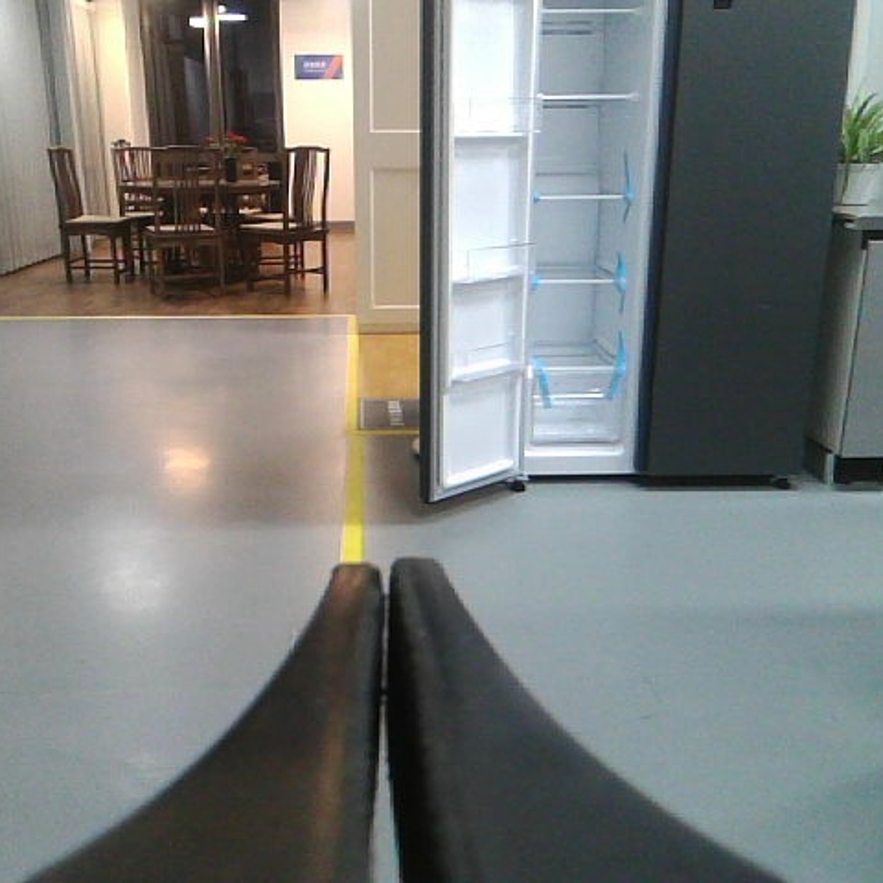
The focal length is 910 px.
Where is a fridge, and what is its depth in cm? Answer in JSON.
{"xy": [628, 155], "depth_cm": 266.6}
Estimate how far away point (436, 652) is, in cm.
9.2
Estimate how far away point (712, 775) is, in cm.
148.7
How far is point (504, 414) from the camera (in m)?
2.589
